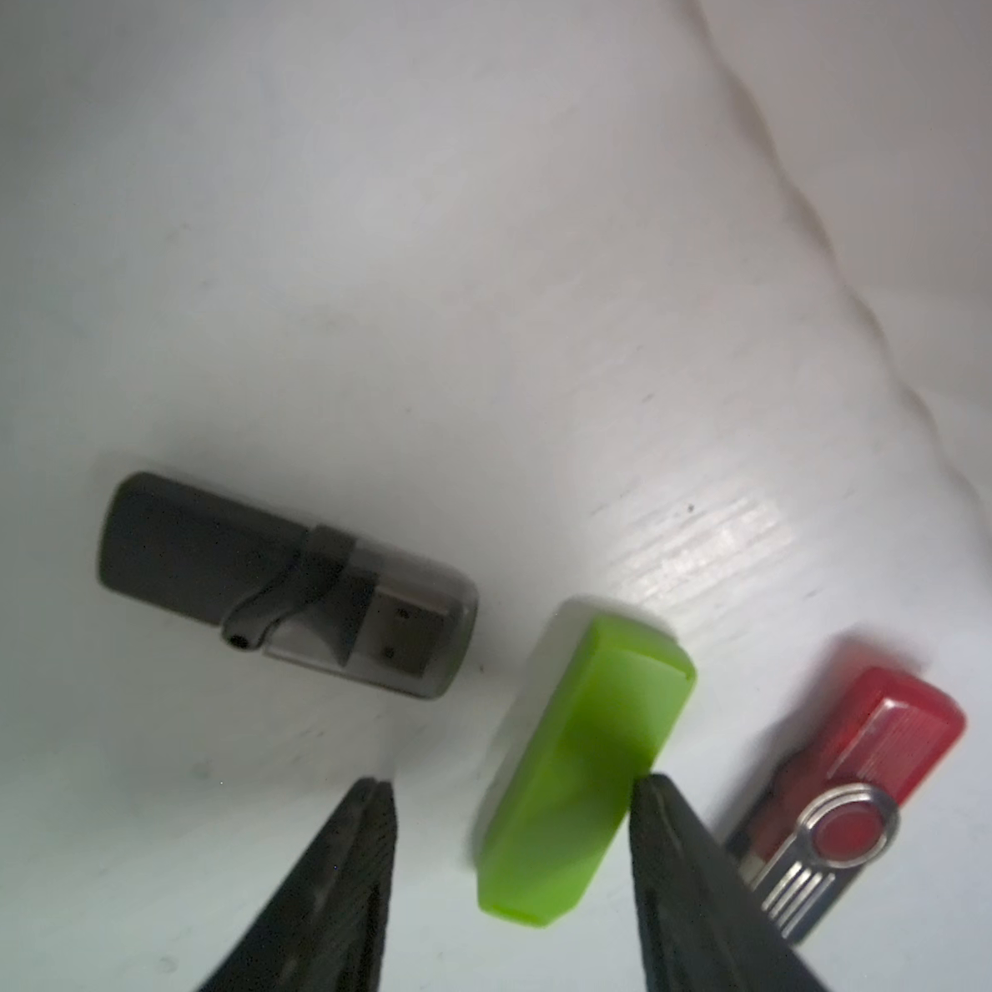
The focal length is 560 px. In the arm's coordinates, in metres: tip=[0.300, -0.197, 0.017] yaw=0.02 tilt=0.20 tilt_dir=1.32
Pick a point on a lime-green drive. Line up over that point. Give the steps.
Lime-green drive: at (582, 772)
Spot straight below the gripper: (521, 797)
Error right in the image ~ 0.010 m
Error up in the image ~ 0.005 m
Image right, in the arm's axes = (cos(yaw), sin(yaw)) = (cos(0.02), sin(0.02)) = (1.000, 0.020)
Image up, in the arm's axes = (-sin(yaw), cos(yaw)) = (-0.020, 1.000)
Move = error right * image right + error up * image up = 0.010 * (1.000, 0.020) + 0.005 * (-0.020, 1.000) = (0.010, 0.005) m
Goal = tip + move = (0.300, -0.197) + (0.010, 0.005) = (0.310, -0.192) m
Distance to move = sqrt(0.010**2 + 0.005**2) = 0.011 m
Already lined up (within 0.02 m)? 0.011 < 0.02, so yes
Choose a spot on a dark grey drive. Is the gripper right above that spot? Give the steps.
Dark grey drive: at (282, 585)
Spot straight below the gripper: (521, 797)
Error right in the image ~ -0.034 m
Error up in the image ~ 0.039 m
Image right, in the arm's axes = (cos(yaw), sin(yaw)) = (cos(0.02), sin(0.02)) = (1.000, 0.020)
Image up, in the arm's axes = (-sin(yaw), cos(yaw)) = (-0.020, 1.000)
Move = error right * image right + error up * image up = -0.034 * (1.000, 0.020) + 0.039 * (-0.020, 1.000) = (-0.035, 0.038) m
Goal = tip + move = (0.300, -0.197) + (-0.035, 0.038) = (0.265, -0.159) m
Distance to move = sqrt((-0.035)**2 + 0.038**2) = 0.052 m
Lined up (within 0.02 m)? 0.052 >= 0.02, so no
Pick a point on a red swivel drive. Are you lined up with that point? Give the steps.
Red swivel drive: at (870, 752)
Spot straight below the gripper: (521, 797)
Error right in the image ~ 0.060 m
Error up in the image ~ 0.007 m
Image right, in the arm's axes = (cos(yaw), sin(yaw)) = (cos(0.02), sin(0.02)) = (1.000, 0.020)
Image up, in the arm's axes = (-sin(yaw), cos(yaw)) = (-0.020, 1.000)
Move = error right * image right + error up * image up = 0.060 * (1.000, 0.020) + 0.007 * (-0.020, 1.000) = (0.060, 0.008) m
Goal = tip + move = (0.300, -0.197) + (0.060, 0.008) = (0.360, -0.189) m
Distance to move = sqrt(0.060**2 + 0.008**2) = 0.061 m
Lined up (within 0.02 m)? 0.061 >= 0.02, so no
